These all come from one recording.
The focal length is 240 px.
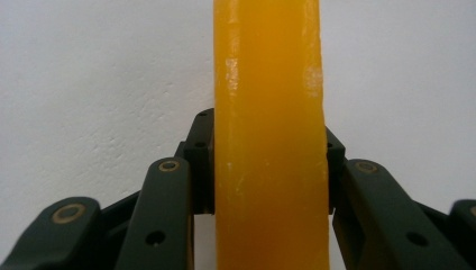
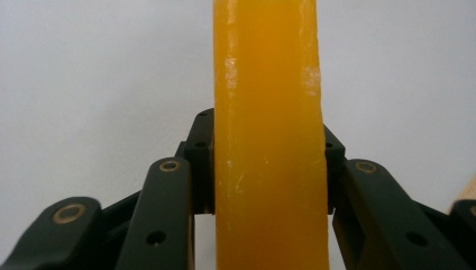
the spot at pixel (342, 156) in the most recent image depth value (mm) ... 81
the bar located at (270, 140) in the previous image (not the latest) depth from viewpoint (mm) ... 73
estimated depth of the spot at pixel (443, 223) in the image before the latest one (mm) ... 64
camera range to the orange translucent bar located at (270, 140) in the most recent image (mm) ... 74
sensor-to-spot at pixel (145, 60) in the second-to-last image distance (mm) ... 130
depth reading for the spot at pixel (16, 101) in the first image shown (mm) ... 124
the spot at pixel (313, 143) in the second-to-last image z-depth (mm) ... 75
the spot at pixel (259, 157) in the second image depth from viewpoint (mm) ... 73
